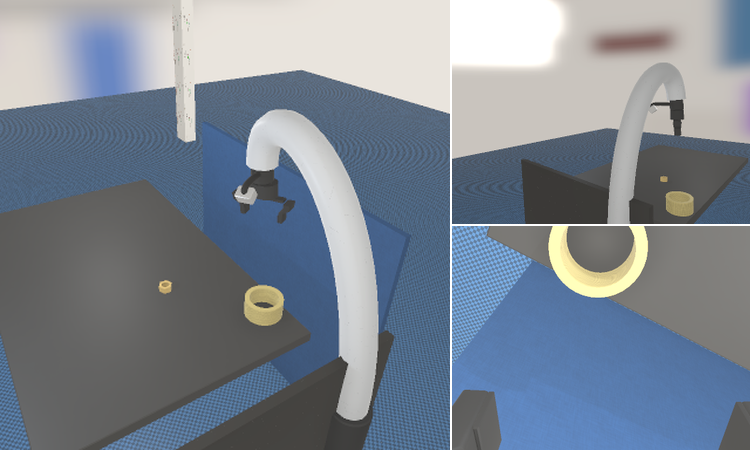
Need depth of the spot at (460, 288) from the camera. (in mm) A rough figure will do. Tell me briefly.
It's about 1165 mm away.
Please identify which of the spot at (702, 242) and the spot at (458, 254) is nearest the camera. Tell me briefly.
I'd say the spot at (702, 242).
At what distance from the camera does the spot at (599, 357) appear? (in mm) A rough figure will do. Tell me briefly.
Estimated at 813 mm.
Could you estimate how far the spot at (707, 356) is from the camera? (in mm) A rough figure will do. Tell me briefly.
1188 mm.
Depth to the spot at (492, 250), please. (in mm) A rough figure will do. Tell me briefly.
Estimated at 1088 mm.
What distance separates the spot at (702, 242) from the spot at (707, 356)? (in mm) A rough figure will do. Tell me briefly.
896 mm or so.
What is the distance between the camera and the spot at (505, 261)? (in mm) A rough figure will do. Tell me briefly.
Around 1106 mm.
